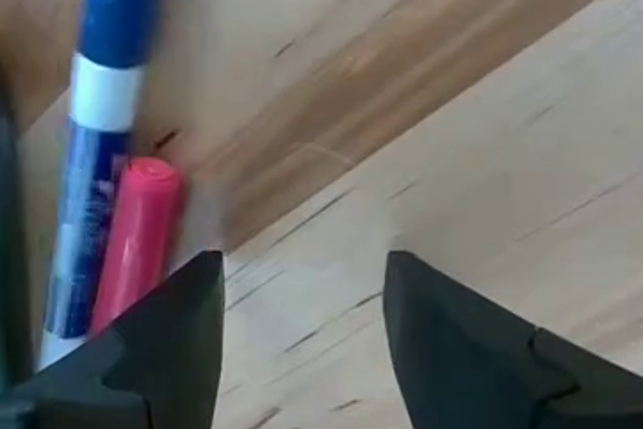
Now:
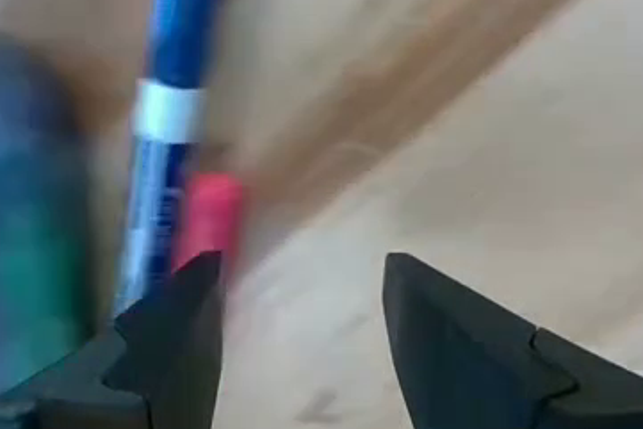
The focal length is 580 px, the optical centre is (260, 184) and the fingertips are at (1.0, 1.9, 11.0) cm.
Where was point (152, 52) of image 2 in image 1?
[85, 26]
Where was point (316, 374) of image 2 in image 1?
[261, 388]
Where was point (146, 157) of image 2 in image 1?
[76, 143]
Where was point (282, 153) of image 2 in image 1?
[233, 151]
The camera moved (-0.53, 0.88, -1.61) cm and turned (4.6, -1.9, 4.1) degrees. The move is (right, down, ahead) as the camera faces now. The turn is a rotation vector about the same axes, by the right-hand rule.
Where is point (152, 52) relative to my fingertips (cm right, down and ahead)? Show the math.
Match in image 1: (85, 26)
Lens distortion: small
Without the rotation = (85, 26) rotated by (-4.6, 1.9, -4.1) degrees = (100, 88)
Parallax in x = 100 - 152 = -52 px
Pixels from centre = 100 - 260 = -160 px
Depth = (focal length * move right - pixels from centre * move ahead) / parallax = (580 * (-0.53) - (-160) * (-1.61)) / (-52) = (-307.4 - 257.6) / (-52) = -565 / (-52) = 10.9 cm
Right of the camera = (x - centre x) * depth / focal length = (152 - 260) * 10.9 / 580 = -2.0 cm
Down from the camera = (y - centre y) * depth / focal length = (52 - 184) * 10.9 / 580 = -2.5 cm
From the fingertips = (right, down, depth) - fingertips = (-2.0, -2.5, 10.9) - (1.0, 1.9, 11.0) = (-3.0, -4.4, -0.1) cm
Between the fingers? no
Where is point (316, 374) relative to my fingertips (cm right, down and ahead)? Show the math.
Match in image 1: (261, 388)
Lens distortion: small
Without the rotation = (261, 388) rotated by (-4.6, 1.9, -4.1) degrees = (297, 441)
Parallax in y = 441 - 374 = 67 px
Pixels from centre = 441 - 184 = 257 px
Depth = (focal length * move down - pixels from centre * move ahead) / parallax = (580 * 0.88 - 257 * (-1.61)) / 67 = (510.4 - (-413.77)) / 67 = 924.17 / 67 = 13.8 cm
Right of the camera = (x - centre x) * depth / focal length = (316 - 260) * 13.8 / 580 = 1.3 cm
Down from the camera = (y - centre y) * depth / focal length = (374 - 184) * 13.8 / 580 = 4.5 cm
From the fingertips = (right, down, depth) - fingertips = (1.3, 4.5, 13.8) - (1.0, 1.9, 11.0) = (0.3, 2.6, 2.8) cm
Between the fingers? no
